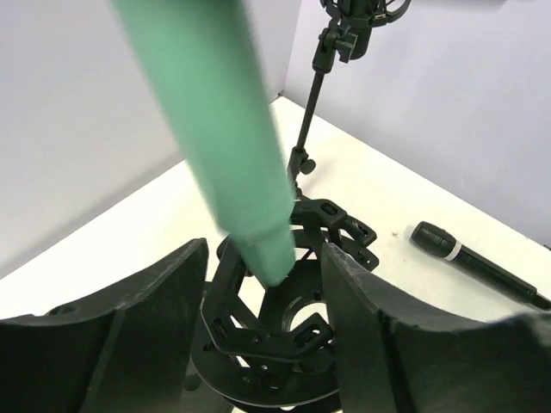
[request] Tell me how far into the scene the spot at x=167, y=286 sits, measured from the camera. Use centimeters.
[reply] Estimated at 9.9 centimeters.
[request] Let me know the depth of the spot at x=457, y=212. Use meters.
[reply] Roughly 0.650 meters.
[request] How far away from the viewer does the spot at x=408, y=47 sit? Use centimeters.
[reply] The depth is 62.7 centimeters.
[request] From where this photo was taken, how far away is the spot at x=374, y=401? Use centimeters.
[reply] 7.3 centimeters or so.
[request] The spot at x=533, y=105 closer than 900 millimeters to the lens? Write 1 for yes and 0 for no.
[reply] 1
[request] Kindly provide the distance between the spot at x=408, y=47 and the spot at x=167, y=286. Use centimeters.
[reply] It comes to 68.2 centimeters.
